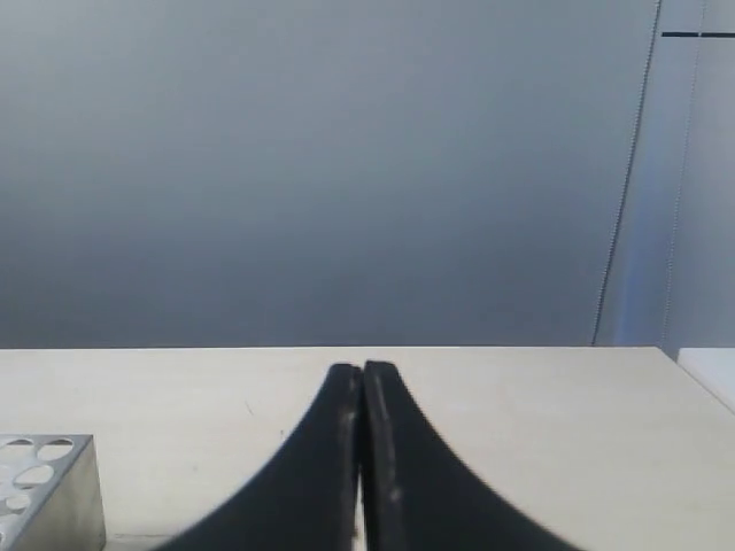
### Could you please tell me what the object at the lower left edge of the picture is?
A metal rack with round holes

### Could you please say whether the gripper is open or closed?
Closed, or nearly so

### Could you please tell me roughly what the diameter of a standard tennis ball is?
About 6.7 centimetres

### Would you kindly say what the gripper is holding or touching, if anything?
The gripper doesn't appear to be holding anything.

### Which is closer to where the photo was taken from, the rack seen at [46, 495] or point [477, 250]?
the rack seen at [46, 495]

